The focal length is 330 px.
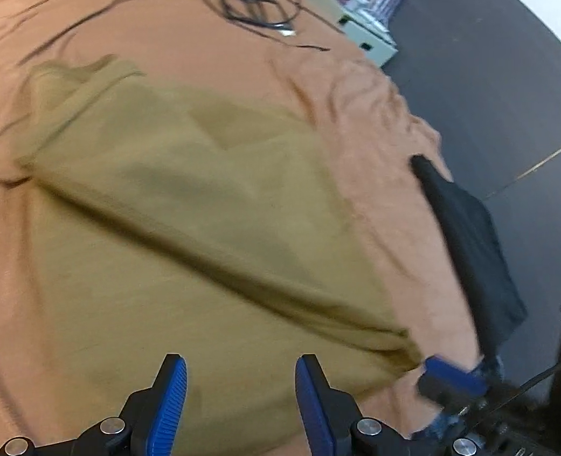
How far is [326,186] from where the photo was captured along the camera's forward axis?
12.11 inches

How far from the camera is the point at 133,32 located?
1.025ft

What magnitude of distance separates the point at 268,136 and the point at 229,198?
10.1cm

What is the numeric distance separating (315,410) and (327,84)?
0.520 metres

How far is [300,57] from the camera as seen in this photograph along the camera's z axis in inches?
20.17

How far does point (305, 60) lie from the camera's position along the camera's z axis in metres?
0.516

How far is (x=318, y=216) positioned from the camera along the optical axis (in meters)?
0.276

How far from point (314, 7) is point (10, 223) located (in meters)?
0.791

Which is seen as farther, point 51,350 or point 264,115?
point 264,115

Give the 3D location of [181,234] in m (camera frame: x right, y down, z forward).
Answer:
(-0.058, 0.003, 0.190)

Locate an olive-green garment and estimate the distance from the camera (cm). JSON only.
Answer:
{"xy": [193, 205], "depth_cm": 20.8}

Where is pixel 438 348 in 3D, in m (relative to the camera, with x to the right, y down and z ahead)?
(0.178, 0.124, 0.320)

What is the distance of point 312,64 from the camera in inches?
20.46

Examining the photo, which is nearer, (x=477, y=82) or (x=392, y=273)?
(x=392, y=273)

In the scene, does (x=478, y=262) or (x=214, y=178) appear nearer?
(x=214, y=178)

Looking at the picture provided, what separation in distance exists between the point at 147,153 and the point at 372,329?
205mm

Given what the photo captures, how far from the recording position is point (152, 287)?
169 mm

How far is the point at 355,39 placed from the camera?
1318 millimetres

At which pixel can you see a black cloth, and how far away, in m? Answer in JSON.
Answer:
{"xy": [478, 248], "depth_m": 0.509}
